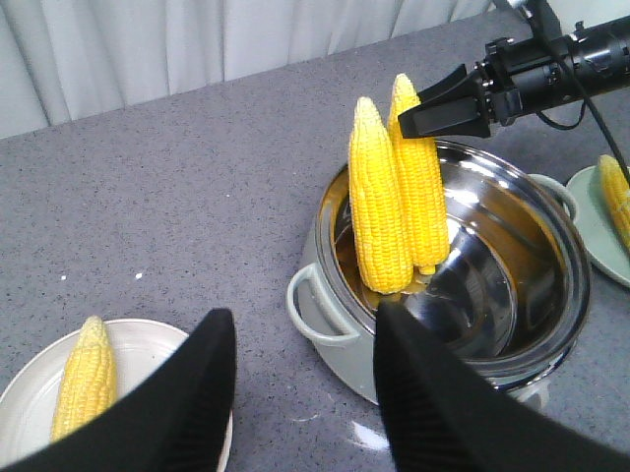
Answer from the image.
### If you covered the right half of this photo with your hand, would most of the pot @ (506, 300) still be visible?
a. yes
b. no
b

### Would cropping away the right half of this picture keep the beige plate @ (143, 343) in view?
a. no
b. yes
b

